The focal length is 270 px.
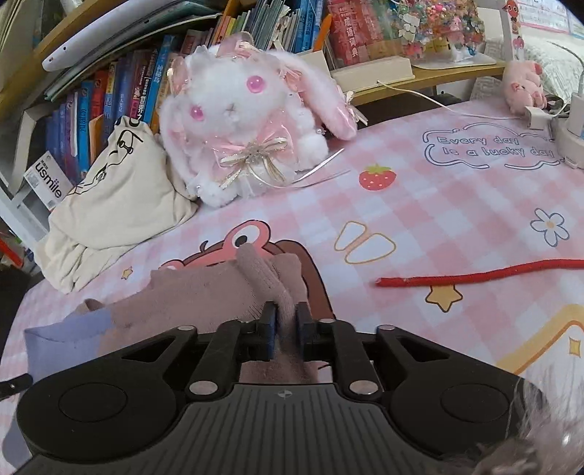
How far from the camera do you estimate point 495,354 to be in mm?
114

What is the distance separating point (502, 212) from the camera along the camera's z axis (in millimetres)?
172

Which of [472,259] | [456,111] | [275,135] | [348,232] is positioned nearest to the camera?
[472,259]

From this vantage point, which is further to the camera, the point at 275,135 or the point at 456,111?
the point at 456,111

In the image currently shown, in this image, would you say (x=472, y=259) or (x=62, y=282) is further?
(x=62, y=282)

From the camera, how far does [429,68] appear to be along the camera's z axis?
0.319 meters

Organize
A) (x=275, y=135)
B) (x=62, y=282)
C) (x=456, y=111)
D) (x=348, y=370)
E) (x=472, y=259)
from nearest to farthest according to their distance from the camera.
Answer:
(x=348, y=370), (x=472, y=259), (x=275, y=135), (x=456, y=111), (x=62, y=282)

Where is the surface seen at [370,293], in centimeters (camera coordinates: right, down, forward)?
(6.0, 3.4, 17.6)

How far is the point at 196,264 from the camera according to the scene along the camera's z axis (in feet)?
0.853

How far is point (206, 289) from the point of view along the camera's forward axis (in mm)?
178

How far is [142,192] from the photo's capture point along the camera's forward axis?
12.55 inches

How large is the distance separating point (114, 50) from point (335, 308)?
0.404 m

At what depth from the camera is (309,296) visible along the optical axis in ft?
0.632

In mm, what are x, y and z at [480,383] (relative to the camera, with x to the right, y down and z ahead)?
(49, 35, 48)

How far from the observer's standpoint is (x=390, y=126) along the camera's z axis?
1.022ft

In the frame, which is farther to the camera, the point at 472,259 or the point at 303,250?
the point at 303,250

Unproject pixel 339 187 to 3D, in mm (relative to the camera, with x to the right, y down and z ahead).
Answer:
(57, -56, 262)

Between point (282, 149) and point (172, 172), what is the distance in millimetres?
145

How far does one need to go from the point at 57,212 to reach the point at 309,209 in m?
0.400

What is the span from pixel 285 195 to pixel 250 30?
256mm

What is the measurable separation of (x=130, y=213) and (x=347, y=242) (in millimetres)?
279

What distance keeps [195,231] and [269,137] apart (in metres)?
0.132

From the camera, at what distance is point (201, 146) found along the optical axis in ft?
0.859
